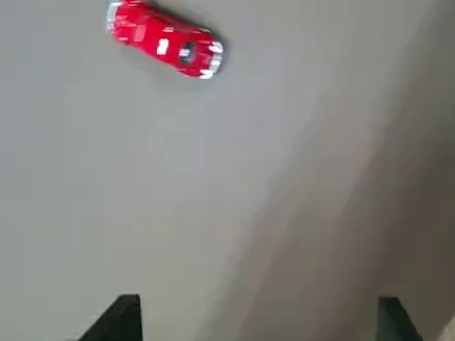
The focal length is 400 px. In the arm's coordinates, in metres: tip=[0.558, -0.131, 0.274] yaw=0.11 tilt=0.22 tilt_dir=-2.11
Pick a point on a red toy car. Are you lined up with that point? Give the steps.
Red toy car: at (166, 34)
Spot straight below the gripper: (314, 143)
Offset right in the image ~ -0.136 m
Offset up in the image ~ 0.108 m
Image right, in the arm's axes = (cos(yaw), sin(yaw)) = (cos(0.11), sin(0.11)) = (0.994, 0.110)
Image up, in the arm's axes = (-sin(yaw), cos(yaw)) = (-0.110, 0.994)
Move = offset right * image right + offset up * image up = -0.136 * (0.994, 0.110) + 0.108 * (-0.110, 0.994) = (-0.147, 0.092) m
New position = tip + move = (0.558, -0.131) + (-0.147, 0.092) = (0.411, -0.039) m
Length of the move = sqrt((-0.147)**2 + 0.092**2) = 0.173 m
Lined up (within 0.02 m)? 0.173 >= 0.02, so no
